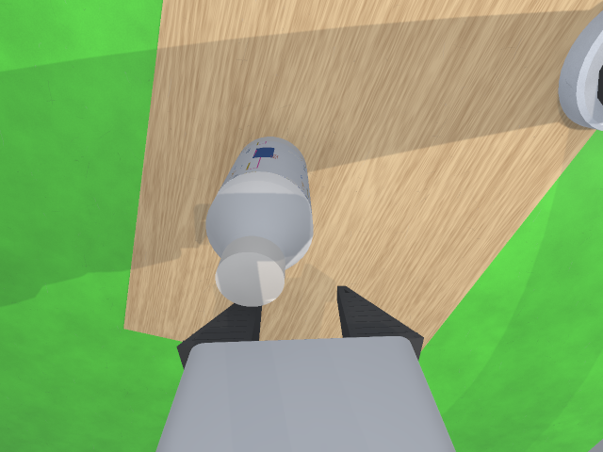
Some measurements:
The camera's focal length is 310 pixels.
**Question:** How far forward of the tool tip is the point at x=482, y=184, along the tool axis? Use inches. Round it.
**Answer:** 5 in

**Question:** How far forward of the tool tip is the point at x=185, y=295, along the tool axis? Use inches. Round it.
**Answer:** 5 in

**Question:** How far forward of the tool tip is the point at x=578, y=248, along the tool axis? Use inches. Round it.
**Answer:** 5 in

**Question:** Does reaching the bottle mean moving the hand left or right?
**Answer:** left

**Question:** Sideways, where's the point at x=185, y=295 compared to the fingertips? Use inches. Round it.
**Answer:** 5 in to the left

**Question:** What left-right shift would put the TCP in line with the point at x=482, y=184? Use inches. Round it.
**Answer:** 6 in to the right

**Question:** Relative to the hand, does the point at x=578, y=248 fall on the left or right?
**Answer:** right

